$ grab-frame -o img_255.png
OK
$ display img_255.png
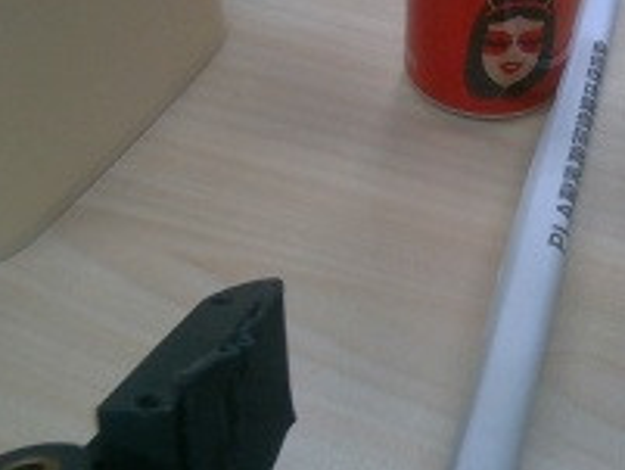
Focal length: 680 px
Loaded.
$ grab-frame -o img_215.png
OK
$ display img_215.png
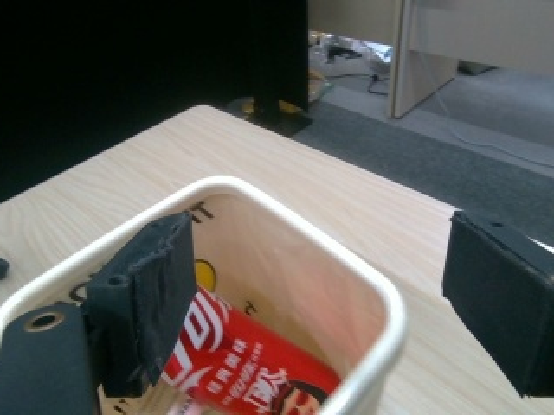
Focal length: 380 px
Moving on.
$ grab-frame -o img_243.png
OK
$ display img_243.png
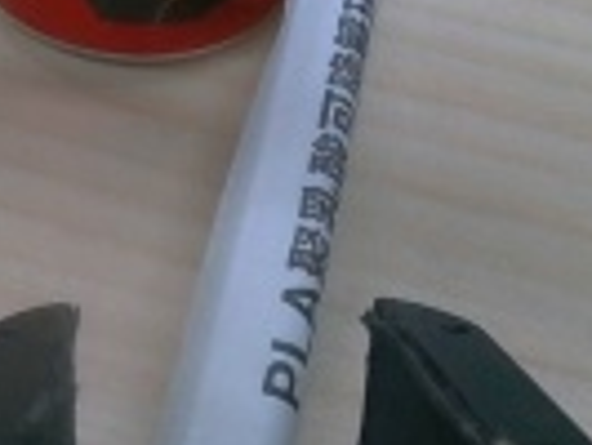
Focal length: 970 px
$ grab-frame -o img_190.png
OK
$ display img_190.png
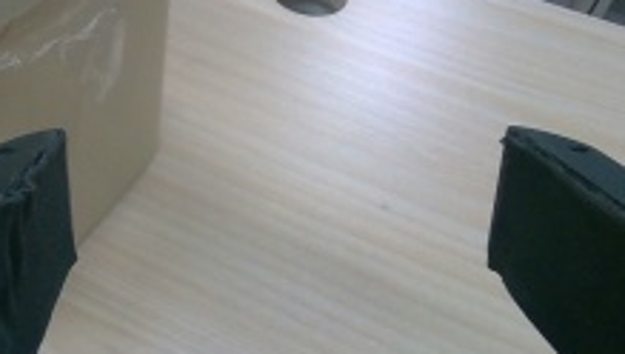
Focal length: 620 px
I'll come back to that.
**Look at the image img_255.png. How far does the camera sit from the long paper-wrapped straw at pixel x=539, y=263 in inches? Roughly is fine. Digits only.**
7

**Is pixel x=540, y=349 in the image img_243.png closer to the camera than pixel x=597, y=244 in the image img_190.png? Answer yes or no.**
No

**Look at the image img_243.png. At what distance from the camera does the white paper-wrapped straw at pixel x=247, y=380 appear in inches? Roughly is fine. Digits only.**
4

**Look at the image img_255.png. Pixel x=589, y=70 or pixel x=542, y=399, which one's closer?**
pixel x=542, y=399

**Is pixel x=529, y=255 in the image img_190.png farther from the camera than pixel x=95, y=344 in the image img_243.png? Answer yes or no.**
No

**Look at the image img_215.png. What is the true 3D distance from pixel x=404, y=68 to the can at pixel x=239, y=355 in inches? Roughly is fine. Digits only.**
64

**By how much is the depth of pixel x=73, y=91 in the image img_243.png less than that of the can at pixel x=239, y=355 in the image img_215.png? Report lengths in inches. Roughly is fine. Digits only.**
2

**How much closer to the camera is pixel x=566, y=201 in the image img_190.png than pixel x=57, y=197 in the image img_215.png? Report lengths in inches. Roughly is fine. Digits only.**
17

